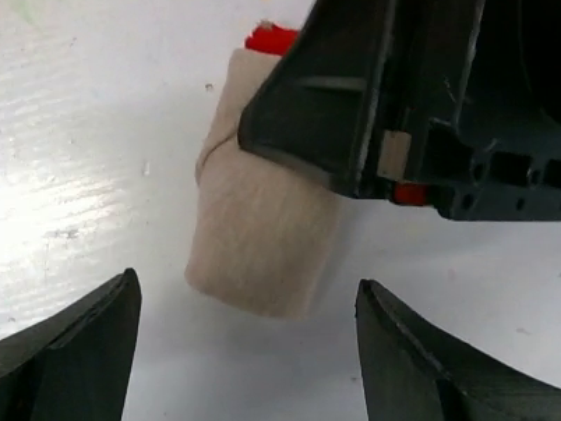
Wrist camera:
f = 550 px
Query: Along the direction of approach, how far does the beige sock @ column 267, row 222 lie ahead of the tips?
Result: 2.5 centimetres forward.
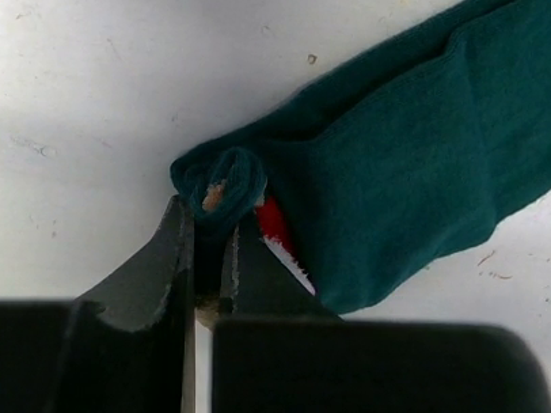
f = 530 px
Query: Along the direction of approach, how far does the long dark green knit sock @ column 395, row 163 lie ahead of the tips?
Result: 2.1 centimetres forward.
